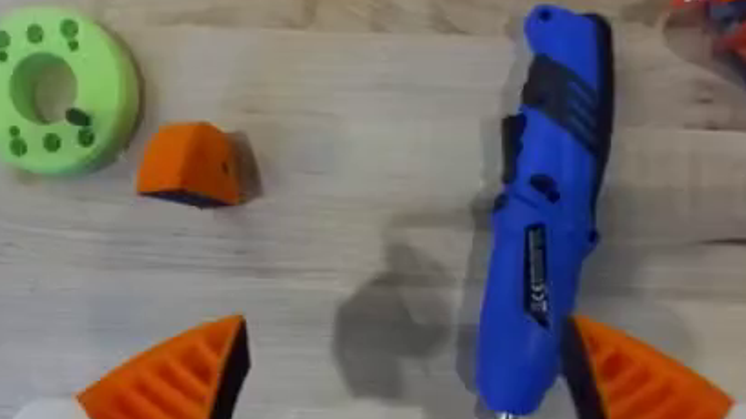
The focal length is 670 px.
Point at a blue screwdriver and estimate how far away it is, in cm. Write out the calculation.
Pixel: (557, 135)
Endpoints: (494, 226), (597, 238)
Size in pixels = √((597 − 494)² + (238 − 226)²) = 104 px
Physical size ≈ 5.3 cm
Depth = focal length × physical size ÷ size in pixels = 670 × 5.3 ÷ 104 = 34.1 cm
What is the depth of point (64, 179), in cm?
37.8
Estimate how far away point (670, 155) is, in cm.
35.7
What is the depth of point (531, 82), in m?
0.33
